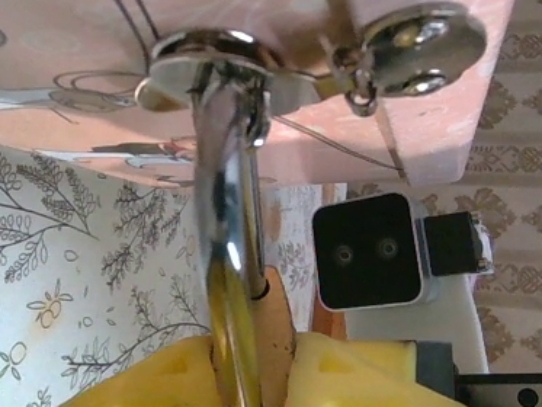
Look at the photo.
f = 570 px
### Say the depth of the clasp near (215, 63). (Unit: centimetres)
6.5 centimetres

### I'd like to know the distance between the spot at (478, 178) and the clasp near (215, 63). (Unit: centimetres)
68.3 centimetres

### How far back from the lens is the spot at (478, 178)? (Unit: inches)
27.4 inches

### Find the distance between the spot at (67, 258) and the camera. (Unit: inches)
6.4 inches

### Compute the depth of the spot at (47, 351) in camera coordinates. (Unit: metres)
0.157 metres

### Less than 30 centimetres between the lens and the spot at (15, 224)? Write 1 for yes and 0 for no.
1

